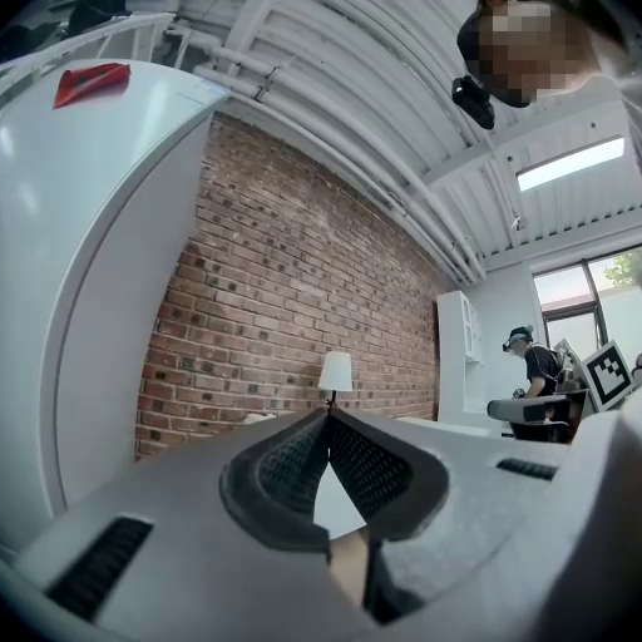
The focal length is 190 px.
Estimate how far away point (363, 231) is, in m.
1.36
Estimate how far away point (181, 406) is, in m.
0.57
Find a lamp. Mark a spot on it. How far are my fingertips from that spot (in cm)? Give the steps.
Where the fingertips would meet: at (336, 406), depth ≈ 11.0 cm
Lamp: at (336, 375), depth ≈ 80.5 cm
Forward = object depth − fingertip depth = 80.5 − 11.0 = 69.5 cm
Right of the fingertips ≈ 4.9 cm
Down from the fingertips ≈ 19.4 cm
Total distance = √(forward² + right² + down²) = √(69.5² + 4.9² + 19.4²) = 72.3 cm
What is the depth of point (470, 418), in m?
1.23
